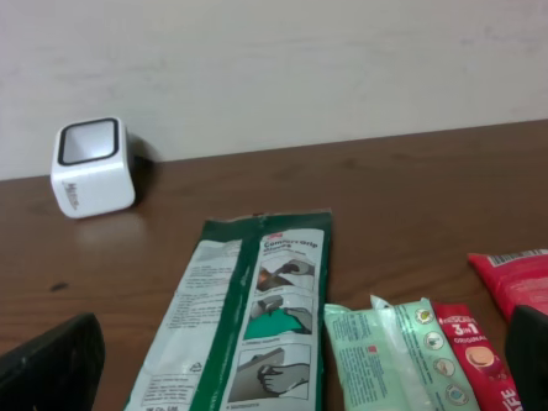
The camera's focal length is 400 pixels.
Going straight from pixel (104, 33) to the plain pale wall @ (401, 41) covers 0.404 meters.
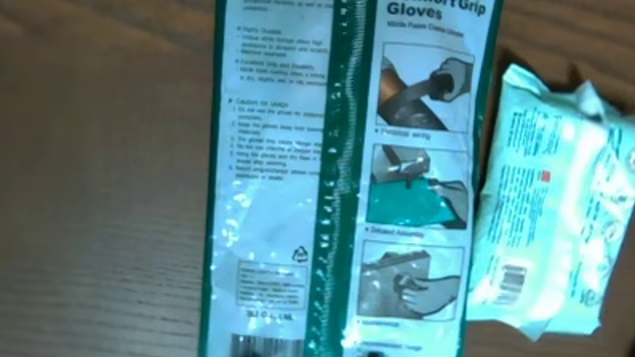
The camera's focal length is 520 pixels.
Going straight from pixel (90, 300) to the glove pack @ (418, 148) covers 0.181 meters.
